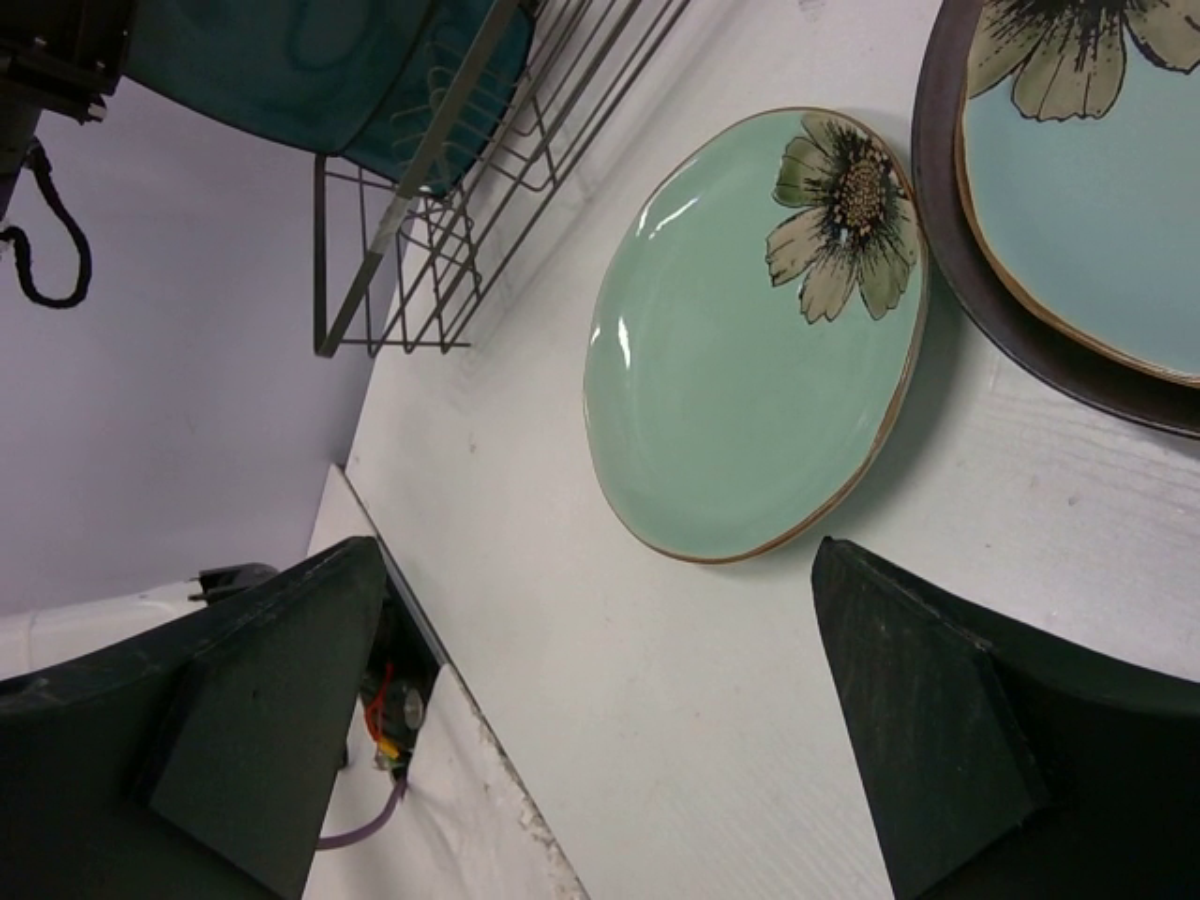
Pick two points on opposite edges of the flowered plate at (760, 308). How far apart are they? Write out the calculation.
Physical span: about 18.9 cm
Edge pixels: (681, 556), (828, 113)
Span in the image = sqrt((828 - 681)^2 + (556 - 113)^2) = 467 px
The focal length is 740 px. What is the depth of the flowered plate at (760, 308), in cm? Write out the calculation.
Distance = focal length * physical span / span in the image = 740 * 18.9 / 467 = 29.9 cm
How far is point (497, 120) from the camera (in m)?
0.553
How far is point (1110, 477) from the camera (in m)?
0.206
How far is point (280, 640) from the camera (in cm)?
10.2
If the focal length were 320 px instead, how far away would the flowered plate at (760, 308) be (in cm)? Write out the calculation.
Distance = focal length * physical span / span in the image = 320 * 18.9 / 467 = 13.0 cm
